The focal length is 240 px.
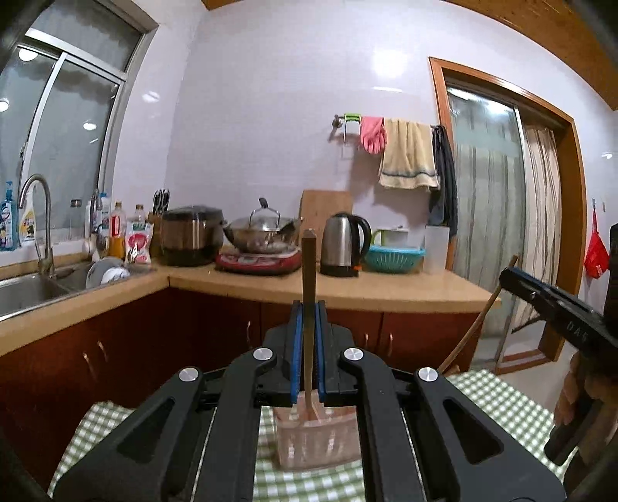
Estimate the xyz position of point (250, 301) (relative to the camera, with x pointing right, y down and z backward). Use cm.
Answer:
(-17.7, 15.6, -69.6)

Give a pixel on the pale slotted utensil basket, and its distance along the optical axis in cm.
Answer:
[316, 440], 24.7 cm

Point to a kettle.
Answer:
(343, 247)

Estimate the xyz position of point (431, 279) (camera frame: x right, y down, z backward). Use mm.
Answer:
(477, 118, -839)

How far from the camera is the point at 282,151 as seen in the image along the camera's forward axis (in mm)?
1198

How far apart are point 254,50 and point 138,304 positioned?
162.0cm

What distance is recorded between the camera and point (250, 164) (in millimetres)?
1232

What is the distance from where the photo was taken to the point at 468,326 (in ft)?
1.986

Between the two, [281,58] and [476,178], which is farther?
[476,178]

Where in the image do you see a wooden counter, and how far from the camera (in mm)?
(386,289), 711 mm

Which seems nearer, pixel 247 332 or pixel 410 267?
pixel 247 332

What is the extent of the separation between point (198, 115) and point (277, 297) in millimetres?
1327

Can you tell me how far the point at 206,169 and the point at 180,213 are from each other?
1.891ft

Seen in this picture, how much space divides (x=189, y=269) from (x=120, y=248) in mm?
387

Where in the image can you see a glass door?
(486, 231)

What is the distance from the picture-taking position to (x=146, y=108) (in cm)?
101.0

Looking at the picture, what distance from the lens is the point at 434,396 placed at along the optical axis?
2.08 inches

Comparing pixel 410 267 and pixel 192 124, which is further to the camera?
pixel 192 124

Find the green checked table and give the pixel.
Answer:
[501, 401]

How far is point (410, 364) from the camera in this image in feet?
2.123

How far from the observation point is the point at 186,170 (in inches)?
51.06

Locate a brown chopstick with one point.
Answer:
[309, 266]

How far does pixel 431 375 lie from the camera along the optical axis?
61 mm
